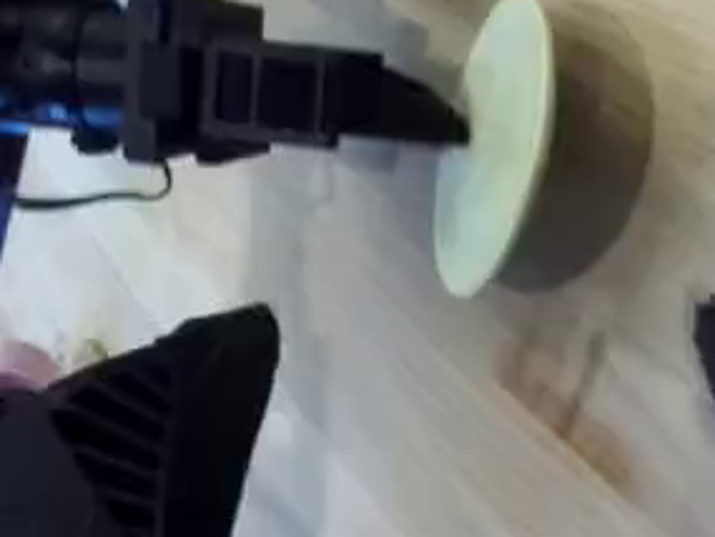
Q: From this vantage point, how far off is the point at x=111, y=287? [cm]
A: About 66.5 cm
Q: From this vantage point, how far off is the cream-yellow plate at x=495, y=134? [cm]
A: About 33.7 cm
Q: From this vantage point, how far off is the point at x=229, y=23? [cm]
A: About 37.1 cm
Q: From this vantage point, how far off is the point at x=435, y=111? [cm]
A: About 36.3 cm
Q: From this vantage point, how far off is the point at x=490, y=63? [cm]
A: About 35.1 cm
